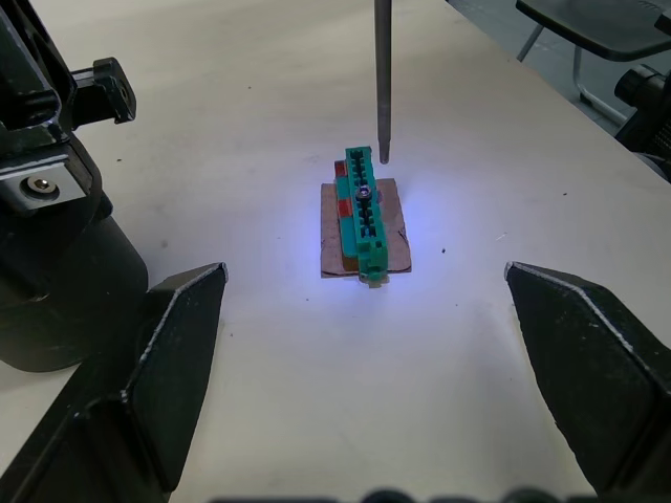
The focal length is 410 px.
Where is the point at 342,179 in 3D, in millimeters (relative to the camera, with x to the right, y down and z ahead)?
(3, -23, 137)

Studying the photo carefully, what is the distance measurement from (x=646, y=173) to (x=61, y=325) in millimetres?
186

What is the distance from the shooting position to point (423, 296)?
122 mm

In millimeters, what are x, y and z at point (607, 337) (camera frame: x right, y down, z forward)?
(44, 14, 65)

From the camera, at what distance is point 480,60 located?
0.202 m

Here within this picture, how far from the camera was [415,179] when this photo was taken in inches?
6.08

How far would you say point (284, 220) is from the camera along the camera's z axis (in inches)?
5.65

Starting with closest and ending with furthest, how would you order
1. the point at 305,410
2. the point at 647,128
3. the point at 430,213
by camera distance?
1. the point at 305,410
2. the point at 430,213
3. the point at 647,128

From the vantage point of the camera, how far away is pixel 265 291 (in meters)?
0.125

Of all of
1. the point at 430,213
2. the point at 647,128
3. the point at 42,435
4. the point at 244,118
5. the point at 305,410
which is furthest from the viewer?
the point at 647,128

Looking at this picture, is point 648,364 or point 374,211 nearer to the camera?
point 648,364

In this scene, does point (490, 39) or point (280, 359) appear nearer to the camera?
point (280, 359)

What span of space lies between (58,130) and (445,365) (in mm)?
100

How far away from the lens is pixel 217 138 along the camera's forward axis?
0.590 feet

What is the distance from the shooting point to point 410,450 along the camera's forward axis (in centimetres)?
9.7

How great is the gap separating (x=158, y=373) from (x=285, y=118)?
143 mm

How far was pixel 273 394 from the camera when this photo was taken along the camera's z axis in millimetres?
105

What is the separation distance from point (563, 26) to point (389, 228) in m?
1.055

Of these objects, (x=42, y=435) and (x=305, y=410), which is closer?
(x=42, y=435)

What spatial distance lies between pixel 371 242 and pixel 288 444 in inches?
2.18

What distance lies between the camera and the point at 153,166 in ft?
0.560

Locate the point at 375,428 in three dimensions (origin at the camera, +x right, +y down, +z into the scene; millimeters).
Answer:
(10, 44, 101)

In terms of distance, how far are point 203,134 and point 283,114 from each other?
37mm
